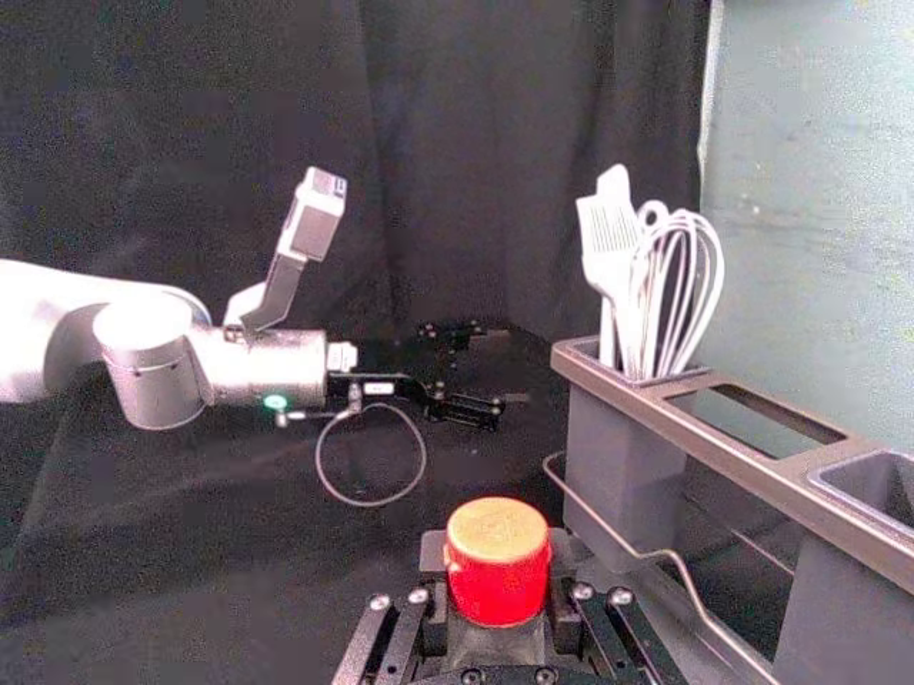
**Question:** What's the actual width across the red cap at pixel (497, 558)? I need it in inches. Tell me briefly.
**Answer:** The span of the red cap at pixel (497, 558) from edge to edge is 1.0 inches.

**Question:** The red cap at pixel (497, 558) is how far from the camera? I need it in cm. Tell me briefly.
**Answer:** The distance from the camera to the red cap at pixel (497, 558) is 12.4 centimeters.

